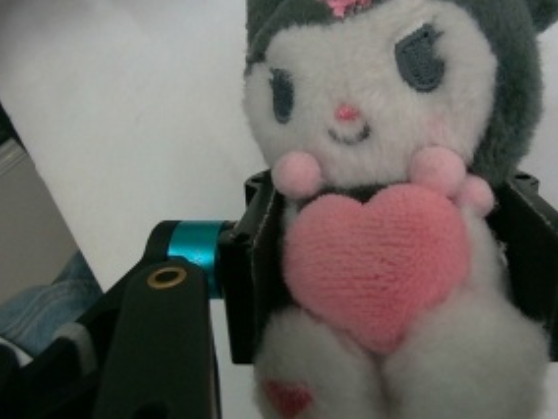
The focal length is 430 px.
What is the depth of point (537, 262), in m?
0.08
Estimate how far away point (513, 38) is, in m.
0.08
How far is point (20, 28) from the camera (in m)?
0.30
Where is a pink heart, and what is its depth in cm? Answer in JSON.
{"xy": [372, 262], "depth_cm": 6.8}
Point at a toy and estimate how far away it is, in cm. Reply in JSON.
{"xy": [368, 95], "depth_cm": 7.7}
